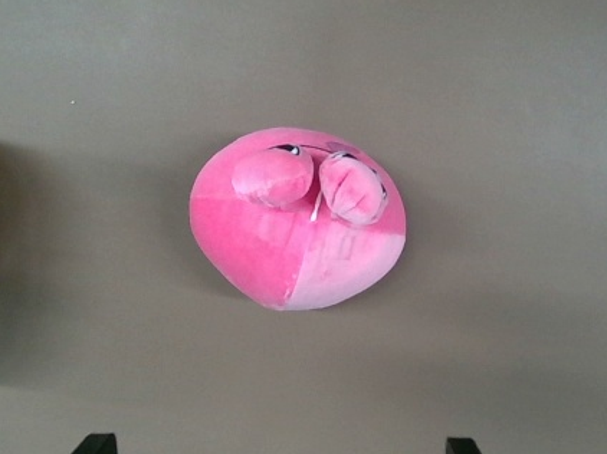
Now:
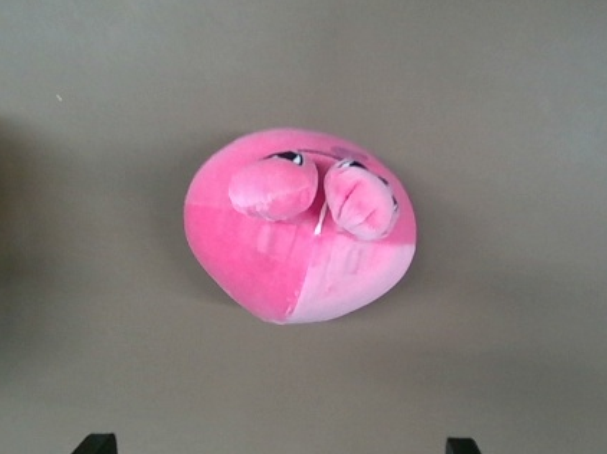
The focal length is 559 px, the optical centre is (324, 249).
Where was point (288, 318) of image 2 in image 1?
[287, 302]
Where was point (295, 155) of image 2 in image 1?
[293, 147]
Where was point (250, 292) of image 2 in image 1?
[252, 278]
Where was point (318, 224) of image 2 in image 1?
[314, 212]
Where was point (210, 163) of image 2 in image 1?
[214, 159]
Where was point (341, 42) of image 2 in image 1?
[335, 49]
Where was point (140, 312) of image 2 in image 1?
[146, 305]
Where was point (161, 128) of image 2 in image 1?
[167, 130]
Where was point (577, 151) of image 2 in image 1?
[557, 149]
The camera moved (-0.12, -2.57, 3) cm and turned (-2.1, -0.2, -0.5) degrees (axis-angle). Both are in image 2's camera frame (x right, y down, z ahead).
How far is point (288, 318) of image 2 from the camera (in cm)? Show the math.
In image 1: (287, 302)
Lens distortion: small
With the camera's turn undone = (287, 302) rotated by (2.1, 0.2, 0.5) degrees = (289, 281)
Shift in y = 281 - 318 = -37 px
Pixels from centre = 281 - 249 = 32 px
Depth = (focal length × move down - pixels from centre × move ahead) / shift = (559 × (-2.57) - 32 × 3) / (-37) = (-1436.63 - 96) / (-37) = -1532.63 / (-37) = 41.4 cm
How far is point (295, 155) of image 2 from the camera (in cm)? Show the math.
In image 1: (293, 147)
Lens distortion: small
With the camera's turn undone = (293, 147) rotated by (2.1, 0.2, 0.5) degrees = (296, 125)
Shift in y = 125 - 155 = -30 px
Pixels from centre = 125 - 249 = -124 px
Depth = (focal length × move down - pixels from centre × move ahead) / shift = (559 × (-2.57) - (-124) × 3) / (-30) = (-1436.63 - (-372)) / (-30) = -1064.63 / (-30) = 35.5 cm
